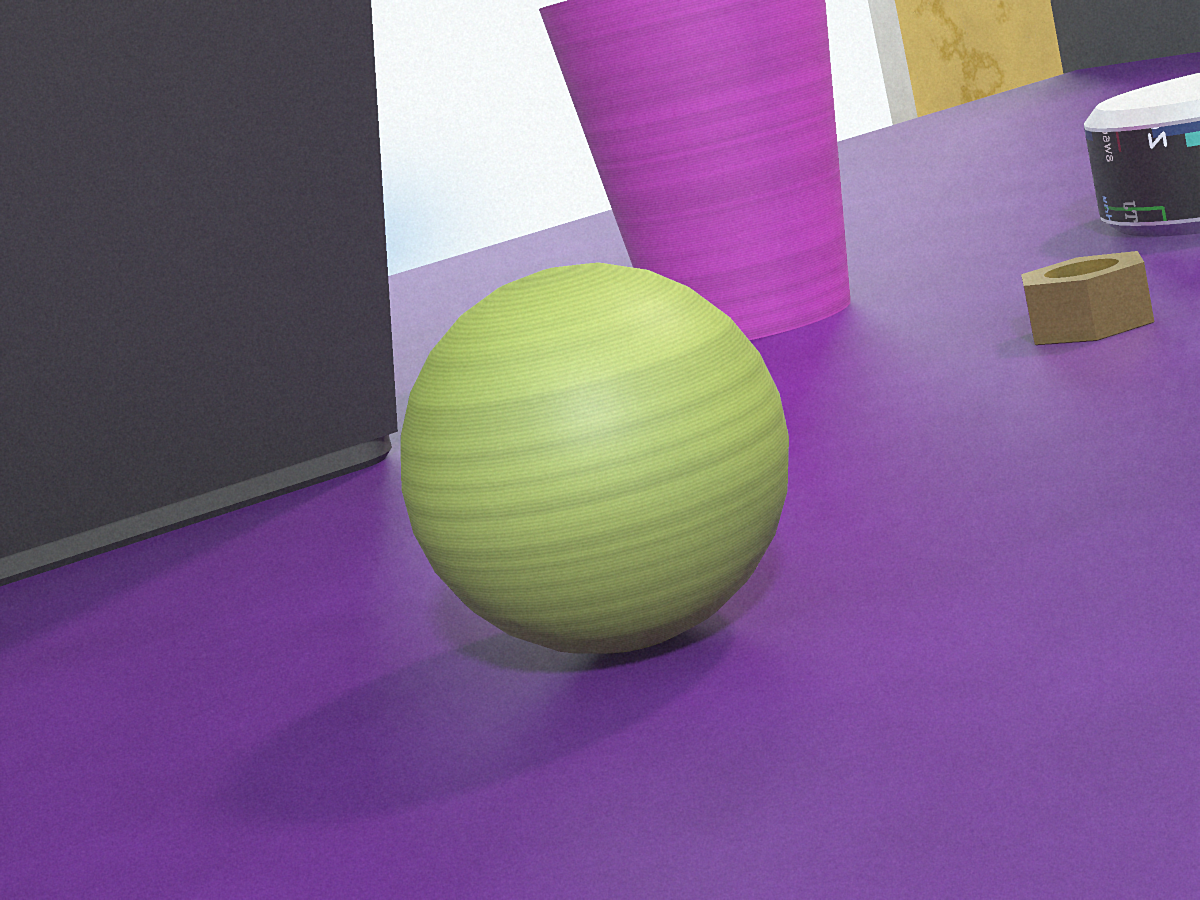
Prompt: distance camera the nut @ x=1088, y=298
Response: Roughly 39.0 cm.

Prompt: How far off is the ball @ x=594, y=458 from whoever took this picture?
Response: Roughly 23.9 cm.

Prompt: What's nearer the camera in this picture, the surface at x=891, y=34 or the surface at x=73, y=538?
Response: The surface at x=73, y=538.

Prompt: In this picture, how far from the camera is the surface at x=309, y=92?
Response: Roughly 37.3 cm.

